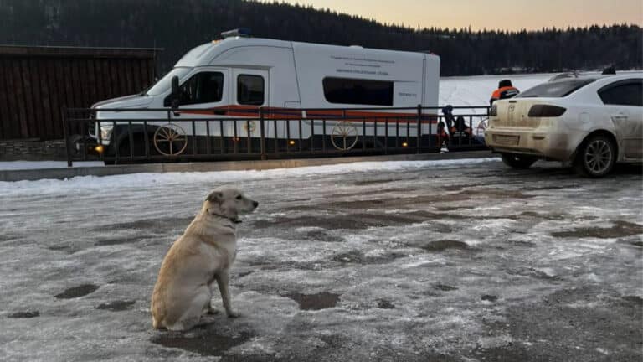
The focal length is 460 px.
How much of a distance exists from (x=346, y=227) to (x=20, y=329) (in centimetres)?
334

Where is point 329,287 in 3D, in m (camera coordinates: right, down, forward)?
(0.06, 0.83, 3.64)

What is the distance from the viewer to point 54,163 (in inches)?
507

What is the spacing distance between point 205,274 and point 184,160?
8.12 meters

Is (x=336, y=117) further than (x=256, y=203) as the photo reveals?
Yes

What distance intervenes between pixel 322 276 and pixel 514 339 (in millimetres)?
1586

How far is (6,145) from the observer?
1474 centimetres

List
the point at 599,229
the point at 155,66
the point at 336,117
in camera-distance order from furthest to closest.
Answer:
1. the point at 155,66
2. the point at 336,117
3. the point at 599,229

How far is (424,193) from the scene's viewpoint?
755 cm

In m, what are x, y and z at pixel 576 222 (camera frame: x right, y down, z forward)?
(3.03, 0.49, 5.49)

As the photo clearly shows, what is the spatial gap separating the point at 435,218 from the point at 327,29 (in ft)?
233

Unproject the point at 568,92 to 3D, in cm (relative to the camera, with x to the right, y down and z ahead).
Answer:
(453, -162, 849)

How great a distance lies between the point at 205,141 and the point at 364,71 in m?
5.05

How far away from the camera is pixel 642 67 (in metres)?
76.0

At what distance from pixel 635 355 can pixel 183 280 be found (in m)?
2.67

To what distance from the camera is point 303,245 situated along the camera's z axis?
473cm

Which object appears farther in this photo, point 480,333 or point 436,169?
point 436,169

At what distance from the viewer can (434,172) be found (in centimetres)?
994

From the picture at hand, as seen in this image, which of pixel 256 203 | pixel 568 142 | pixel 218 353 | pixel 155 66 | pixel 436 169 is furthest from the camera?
pixel 155 66

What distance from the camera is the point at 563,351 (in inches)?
105

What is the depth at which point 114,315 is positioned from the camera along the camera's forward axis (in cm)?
317

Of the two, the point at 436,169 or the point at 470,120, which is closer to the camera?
the point at 436,169

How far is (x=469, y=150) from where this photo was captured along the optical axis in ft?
41.8
